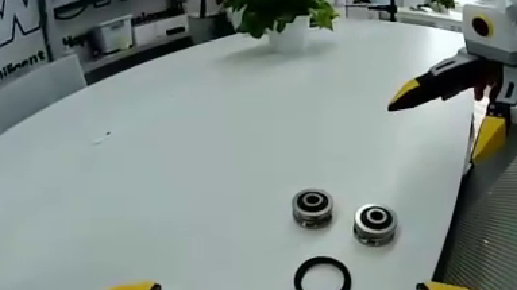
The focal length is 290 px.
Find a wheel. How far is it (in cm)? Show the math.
Location: (311, 208)
Opposite edges: (292, 208), (332, 208)
Size in pixels = 332 - 292 = 40 px
True size ~ 4.0 cm
Distance from the camera = focal length * true size / size in pixels = 290 * 4.0 / 40 = 29.0 cm
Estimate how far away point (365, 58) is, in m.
0.825
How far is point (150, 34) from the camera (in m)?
2.164
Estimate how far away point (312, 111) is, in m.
0.509
